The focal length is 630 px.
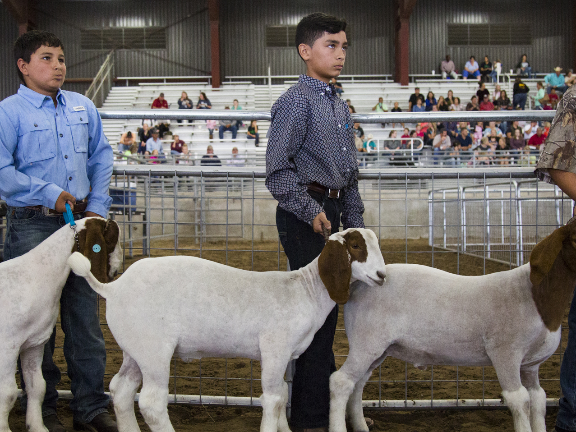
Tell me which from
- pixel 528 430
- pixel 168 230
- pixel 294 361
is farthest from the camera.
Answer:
pixel 168 230

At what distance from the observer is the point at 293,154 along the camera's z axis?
313cm

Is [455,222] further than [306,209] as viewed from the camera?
Yes

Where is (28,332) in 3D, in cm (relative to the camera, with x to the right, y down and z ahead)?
(-123, 55, 295)

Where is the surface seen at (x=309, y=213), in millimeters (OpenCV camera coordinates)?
(98, -14, 2952)

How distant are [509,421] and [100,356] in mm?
2257

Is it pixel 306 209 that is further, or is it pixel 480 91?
pixel 480 91

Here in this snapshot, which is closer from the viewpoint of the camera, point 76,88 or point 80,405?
point 80,405

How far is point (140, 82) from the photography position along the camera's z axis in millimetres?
26842

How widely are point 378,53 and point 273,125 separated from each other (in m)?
24.9

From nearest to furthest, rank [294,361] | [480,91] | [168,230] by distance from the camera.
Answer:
1. [294,361]
2. [168,230]
3. [480,91]

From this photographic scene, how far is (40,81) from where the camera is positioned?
3.26m

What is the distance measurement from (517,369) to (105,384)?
267 centimetres

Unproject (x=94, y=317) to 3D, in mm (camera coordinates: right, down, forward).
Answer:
(-1044, 545, 3369)

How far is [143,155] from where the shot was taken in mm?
11534

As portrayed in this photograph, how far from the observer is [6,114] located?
317 centimetres

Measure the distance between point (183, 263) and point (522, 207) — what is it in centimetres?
853

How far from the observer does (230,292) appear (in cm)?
286

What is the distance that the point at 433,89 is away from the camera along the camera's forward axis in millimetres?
25186

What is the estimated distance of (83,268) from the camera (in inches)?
110

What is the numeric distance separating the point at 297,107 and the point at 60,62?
1315mm

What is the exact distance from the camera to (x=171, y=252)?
377 inches

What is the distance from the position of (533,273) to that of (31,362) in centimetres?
240
